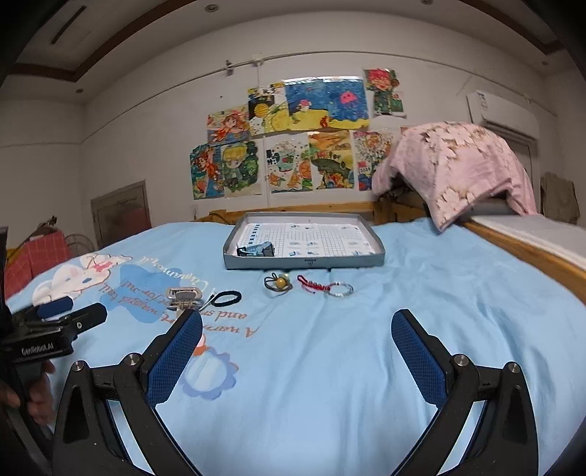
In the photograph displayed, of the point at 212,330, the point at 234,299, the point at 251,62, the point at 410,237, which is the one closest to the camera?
the point at 212,330

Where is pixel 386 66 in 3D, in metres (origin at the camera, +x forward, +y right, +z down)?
(1.038, 0.610, -1.203)

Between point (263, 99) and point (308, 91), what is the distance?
0.288 m

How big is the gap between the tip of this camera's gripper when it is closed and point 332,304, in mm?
209

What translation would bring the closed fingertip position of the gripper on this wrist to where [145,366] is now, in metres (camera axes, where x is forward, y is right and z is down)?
(-0.072, -0.053, 0.005)

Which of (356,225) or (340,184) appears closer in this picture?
(356,225)

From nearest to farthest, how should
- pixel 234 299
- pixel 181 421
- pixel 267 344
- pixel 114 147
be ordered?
pixel 181 421 < pixel 267 344 < pixel 234 299 < pixel 114 147

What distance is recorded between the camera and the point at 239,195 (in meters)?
1.404

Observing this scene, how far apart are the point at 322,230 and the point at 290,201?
2.578 ft

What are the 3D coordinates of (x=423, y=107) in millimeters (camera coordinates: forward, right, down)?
(1090, 844, -916)

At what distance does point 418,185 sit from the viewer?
0.632 m

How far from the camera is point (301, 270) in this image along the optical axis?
0.469 meters

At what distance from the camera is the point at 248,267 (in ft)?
1.529

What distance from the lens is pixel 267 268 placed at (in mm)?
476

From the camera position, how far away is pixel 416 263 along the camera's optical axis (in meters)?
0.400

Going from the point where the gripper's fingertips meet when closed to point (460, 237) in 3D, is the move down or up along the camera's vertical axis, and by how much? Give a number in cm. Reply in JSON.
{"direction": "up", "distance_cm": 6.0}

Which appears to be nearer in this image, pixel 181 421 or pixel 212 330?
pixel 181 421

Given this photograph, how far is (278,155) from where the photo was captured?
1.307 meters

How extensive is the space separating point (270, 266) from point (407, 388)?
35.4 centimetres

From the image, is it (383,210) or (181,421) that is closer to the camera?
(181,421)

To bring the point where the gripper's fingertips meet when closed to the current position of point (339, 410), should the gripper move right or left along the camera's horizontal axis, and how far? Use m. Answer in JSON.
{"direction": "right", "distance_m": 0.035}

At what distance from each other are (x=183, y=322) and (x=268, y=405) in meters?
0.121

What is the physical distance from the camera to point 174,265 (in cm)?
45.2

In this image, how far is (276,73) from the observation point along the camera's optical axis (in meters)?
1.149

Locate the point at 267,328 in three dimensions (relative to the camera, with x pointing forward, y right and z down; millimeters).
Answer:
(278, -35, 104)

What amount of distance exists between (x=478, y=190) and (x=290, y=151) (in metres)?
1.077

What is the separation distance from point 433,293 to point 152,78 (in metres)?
2.236
